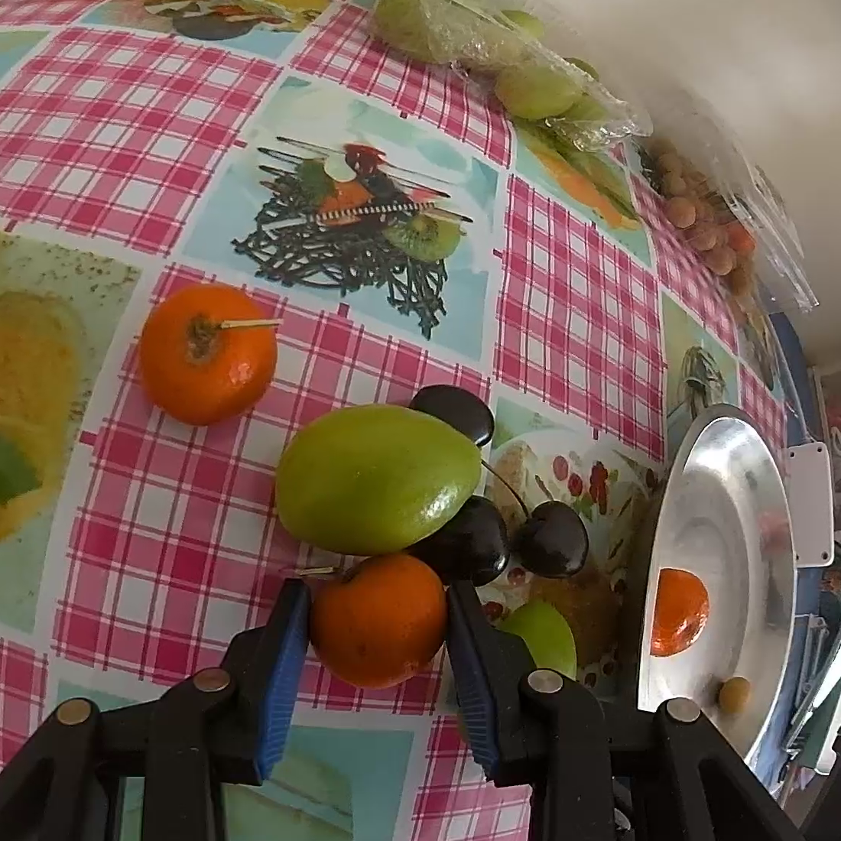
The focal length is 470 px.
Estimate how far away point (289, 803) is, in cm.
11.7
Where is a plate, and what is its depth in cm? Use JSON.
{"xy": [718, 521], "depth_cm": 23.4}
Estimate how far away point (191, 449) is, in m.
0.12
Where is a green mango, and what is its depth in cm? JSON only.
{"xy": [370, 479], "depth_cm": 10.8}
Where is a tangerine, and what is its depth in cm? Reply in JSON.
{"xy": [378, 621], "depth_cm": 10.4}
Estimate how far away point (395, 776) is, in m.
0.13
